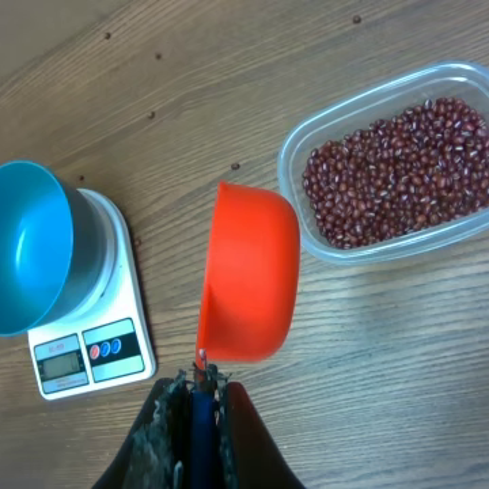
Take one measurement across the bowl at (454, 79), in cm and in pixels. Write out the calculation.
Actual size ≈ 12.0 cm
Opposite edges: (374, 88), (439, 246)
Apparent size = √((439 - 374)² + (246 - 88)²) = 171 px
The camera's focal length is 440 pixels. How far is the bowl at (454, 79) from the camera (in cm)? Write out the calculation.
Depth = focal length × actual size / apparent size = 440 × 12.0 / 171 = 30.9 cm
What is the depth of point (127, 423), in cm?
45.2
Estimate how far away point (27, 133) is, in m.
0.58
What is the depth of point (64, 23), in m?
0.55
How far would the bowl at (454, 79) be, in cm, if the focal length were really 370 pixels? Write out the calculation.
Depth = focal length × actual size / apparent size = 370 × 12.0 / 171 = 26.0 cm
